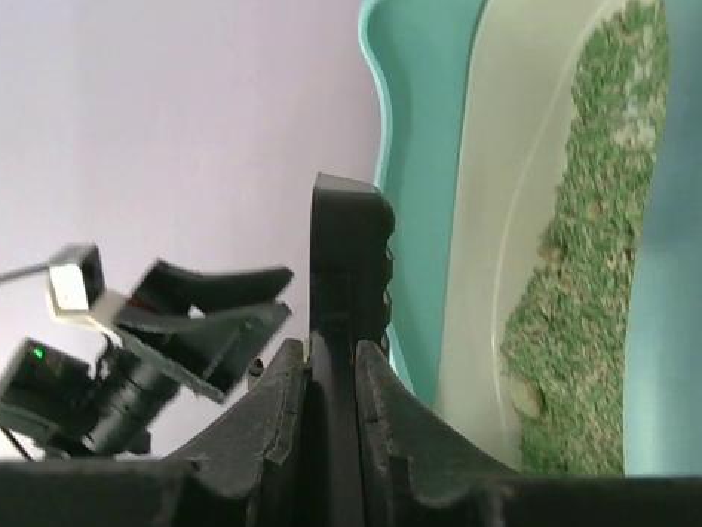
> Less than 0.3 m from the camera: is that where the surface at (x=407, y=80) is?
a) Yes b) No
b
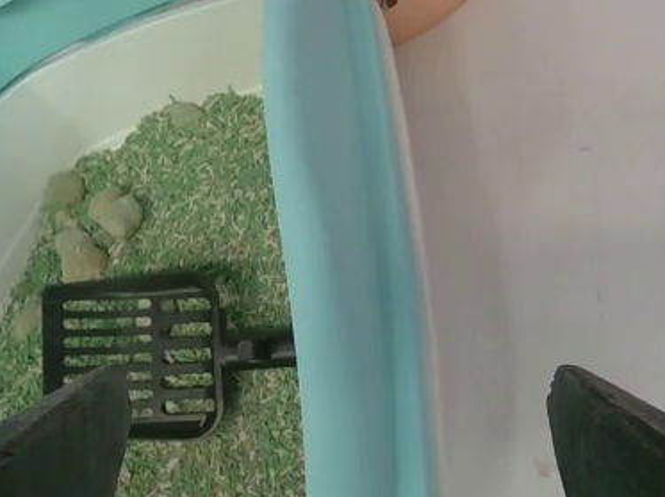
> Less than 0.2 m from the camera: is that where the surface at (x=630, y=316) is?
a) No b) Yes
a
